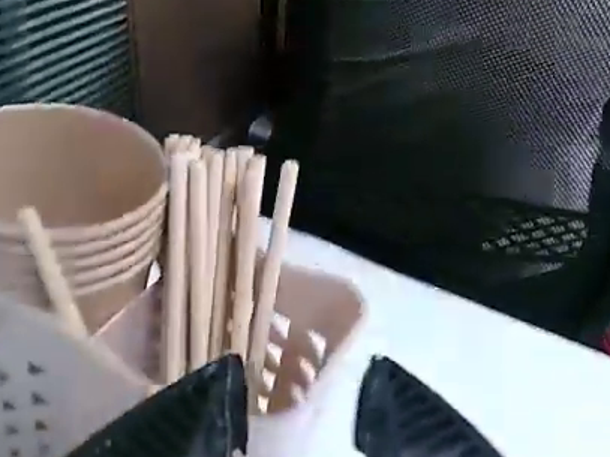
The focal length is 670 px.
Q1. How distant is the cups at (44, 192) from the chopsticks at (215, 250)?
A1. around 73 mm

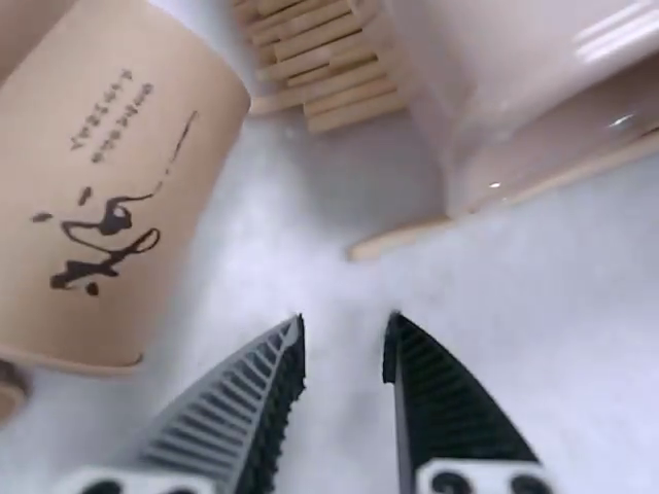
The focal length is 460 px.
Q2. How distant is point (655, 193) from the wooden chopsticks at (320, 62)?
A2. around 107 mm

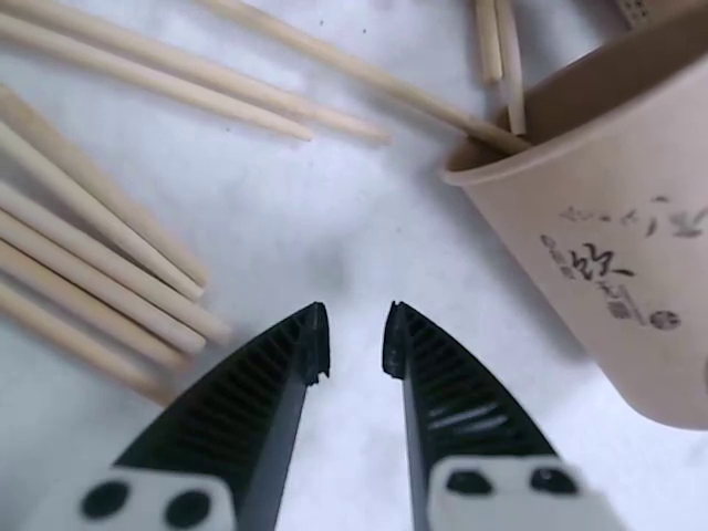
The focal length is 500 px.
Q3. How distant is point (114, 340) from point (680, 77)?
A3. around 140 mm

